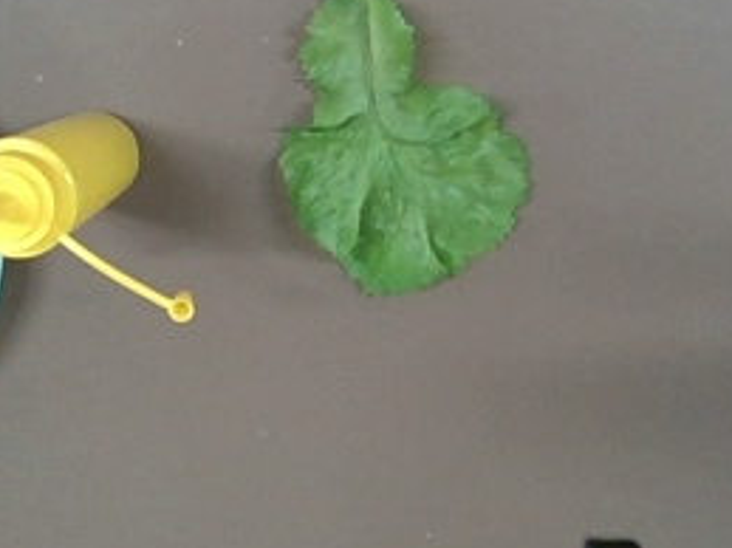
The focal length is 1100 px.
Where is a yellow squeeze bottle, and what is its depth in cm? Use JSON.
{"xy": [32, 187], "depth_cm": 41.1}
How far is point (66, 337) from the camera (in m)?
0.58
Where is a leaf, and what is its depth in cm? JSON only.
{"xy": [408, 182], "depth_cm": 55.5}
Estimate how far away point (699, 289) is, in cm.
57.1
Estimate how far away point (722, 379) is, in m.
0.58
